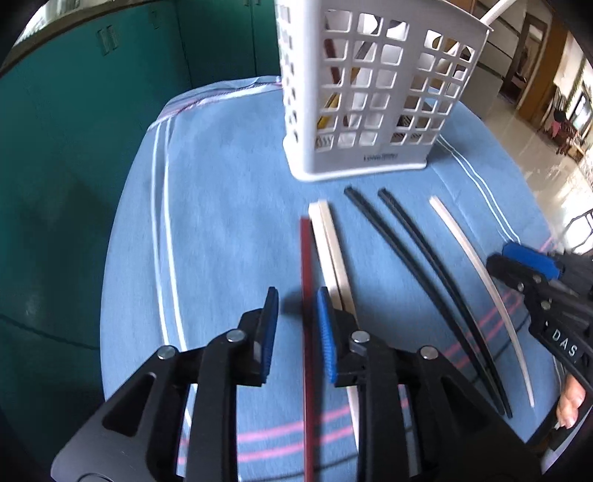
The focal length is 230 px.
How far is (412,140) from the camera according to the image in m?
0.16

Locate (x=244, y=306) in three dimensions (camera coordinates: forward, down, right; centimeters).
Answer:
(13.3, 4.3, -3.2)

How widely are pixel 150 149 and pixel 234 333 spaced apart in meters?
0.23

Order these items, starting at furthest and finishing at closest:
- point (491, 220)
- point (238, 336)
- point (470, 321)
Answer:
point (491, 220), point (470, 321), point (238, 336)

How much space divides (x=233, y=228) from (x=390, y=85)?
0.483 feet

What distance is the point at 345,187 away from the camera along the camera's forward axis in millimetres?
175

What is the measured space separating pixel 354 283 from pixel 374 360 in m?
0.08

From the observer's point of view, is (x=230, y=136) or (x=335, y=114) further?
(x=230, y=136)

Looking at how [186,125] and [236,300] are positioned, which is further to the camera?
[186,125]

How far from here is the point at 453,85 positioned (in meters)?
0.11

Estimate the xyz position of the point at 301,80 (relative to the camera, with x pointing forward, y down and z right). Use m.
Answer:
(0.106, -0.088, 0.002)

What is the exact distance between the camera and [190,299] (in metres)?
0.13

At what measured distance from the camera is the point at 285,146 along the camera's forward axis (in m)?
0.20

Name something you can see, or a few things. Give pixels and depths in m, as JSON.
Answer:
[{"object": "white lattice basket", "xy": [371, 111], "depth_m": 0.130}, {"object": "dark red chopstick", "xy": [307, 260], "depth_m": 0.149}]

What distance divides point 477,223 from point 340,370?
7.82 inches

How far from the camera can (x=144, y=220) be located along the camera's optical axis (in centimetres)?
16.1

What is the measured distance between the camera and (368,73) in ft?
0.34

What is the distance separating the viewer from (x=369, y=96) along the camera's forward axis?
11.8 centimetres
